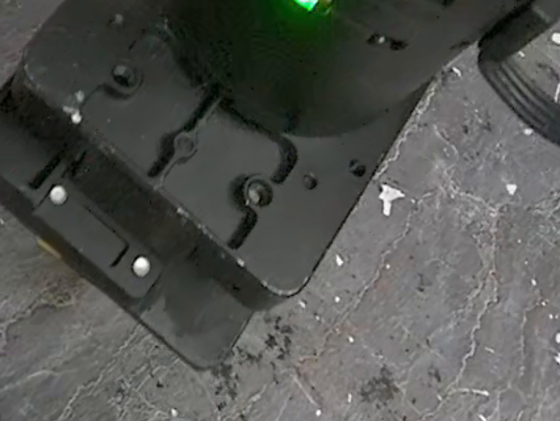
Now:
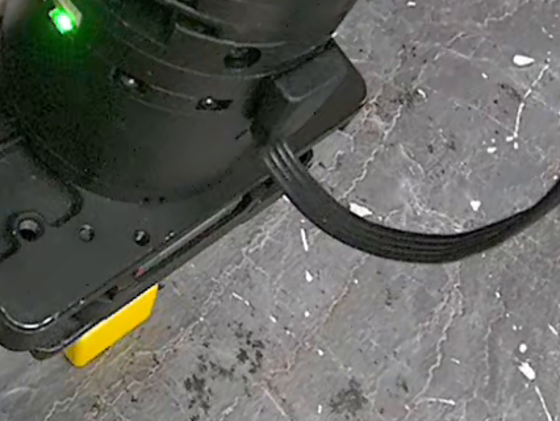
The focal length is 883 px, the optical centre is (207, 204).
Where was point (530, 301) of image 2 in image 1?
out of view
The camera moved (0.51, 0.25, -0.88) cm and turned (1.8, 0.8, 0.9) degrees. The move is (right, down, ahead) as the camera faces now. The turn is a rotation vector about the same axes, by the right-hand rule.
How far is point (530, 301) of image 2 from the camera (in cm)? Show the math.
In image 1: out of view, so can't triangulate
Depth ~ 29.8 cm
